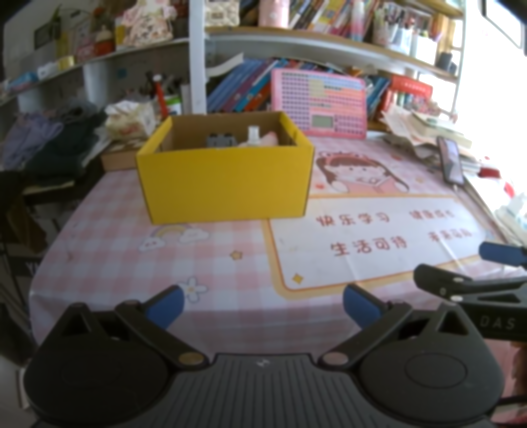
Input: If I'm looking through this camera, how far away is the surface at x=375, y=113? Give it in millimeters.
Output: approx. 776 mm
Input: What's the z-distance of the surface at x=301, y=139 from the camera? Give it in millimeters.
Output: approx. 351 mm
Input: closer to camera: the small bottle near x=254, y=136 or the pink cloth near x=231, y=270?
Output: the pink cloth
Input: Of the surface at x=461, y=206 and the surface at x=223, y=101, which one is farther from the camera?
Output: the surface at x=223, y=101
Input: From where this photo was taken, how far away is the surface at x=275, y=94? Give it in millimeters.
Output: approx. 657 mm
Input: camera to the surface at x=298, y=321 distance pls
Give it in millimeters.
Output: approx. 268 mm
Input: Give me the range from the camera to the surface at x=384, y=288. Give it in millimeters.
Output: approx. 283 mm
